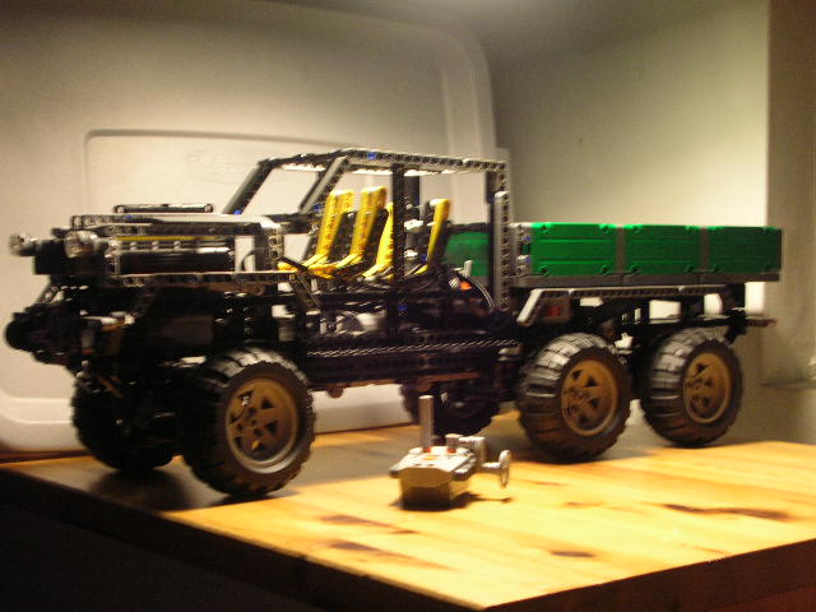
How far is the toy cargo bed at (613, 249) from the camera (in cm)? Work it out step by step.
Edges: (445, 251), (781, 251)
Actual size ~ 28.1 cm
Apparent size = 781 - 445 = 336 px
Focal length ~ 1460 px
Distance from the camera = focal length * actual size / apparent size = 1460 * 28.1 / 336 = 122.1 cm
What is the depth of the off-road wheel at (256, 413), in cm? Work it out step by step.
Edges: (248, 347), (247, 498)
Actual size ~ 9.6 cm
Apparent size = sqrt((248 - 247)**2 + (498 - 347)**2) = 151 px
Distance from the camera = focal length * actual size / apparent size = 1460 * 9.6 / 151 = 92.8 cm
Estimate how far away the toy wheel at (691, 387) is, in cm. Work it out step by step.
Edges: (691, 328), (691, 447)
Actual size ~ 9.5 cm
Apparent size = 447 - 328 = 119 px
Distance from the camera = focal length * actual size / apparent size = 1460 * 9.5 / 119 = 116.6 cm
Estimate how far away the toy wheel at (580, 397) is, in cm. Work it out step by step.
Edges: (573, 333), (573, 461)
Actual size ~ 9.6 cm
Apparent size = 461 - 333 = 128 px
Distance from the camera = focal length * actual size / apparent size = 1460 * 9.6 / 128 = 109.5 cm
